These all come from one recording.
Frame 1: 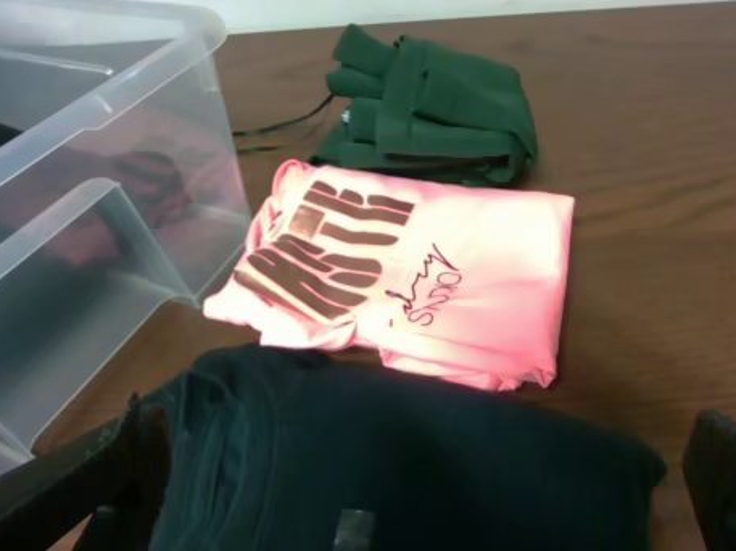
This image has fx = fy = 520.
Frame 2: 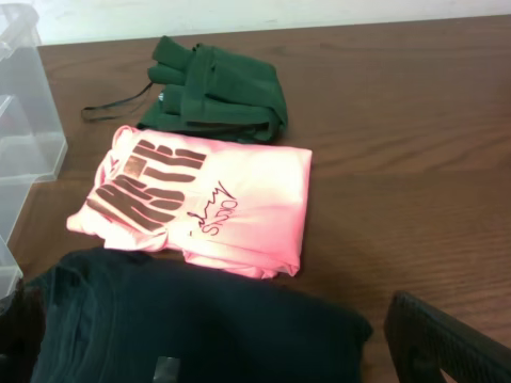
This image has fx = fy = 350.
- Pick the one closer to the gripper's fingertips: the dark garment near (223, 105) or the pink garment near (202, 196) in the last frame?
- the pink garment
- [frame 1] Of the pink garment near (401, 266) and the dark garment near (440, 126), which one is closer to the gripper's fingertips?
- the pink garment
